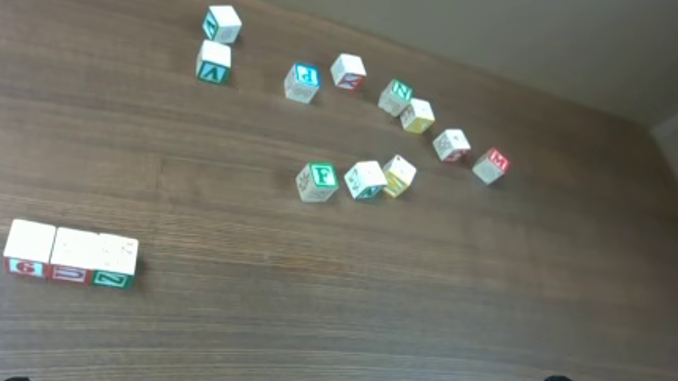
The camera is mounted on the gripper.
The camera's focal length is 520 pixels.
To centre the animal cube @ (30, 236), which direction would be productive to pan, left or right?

left

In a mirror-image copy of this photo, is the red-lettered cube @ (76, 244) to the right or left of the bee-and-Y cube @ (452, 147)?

right

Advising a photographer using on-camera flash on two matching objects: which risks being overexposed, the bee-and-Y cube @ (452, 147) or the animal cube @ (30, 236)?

the animal cube

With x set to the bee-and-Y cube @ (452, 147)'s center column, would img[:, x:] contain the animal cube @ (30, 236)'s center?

no

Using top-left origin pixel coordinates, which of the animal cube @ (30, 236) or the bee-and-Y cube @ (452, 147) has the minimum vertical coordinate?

the bee-and-Y cube

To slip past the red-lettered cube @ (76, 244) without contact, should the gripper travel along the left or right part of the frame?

right

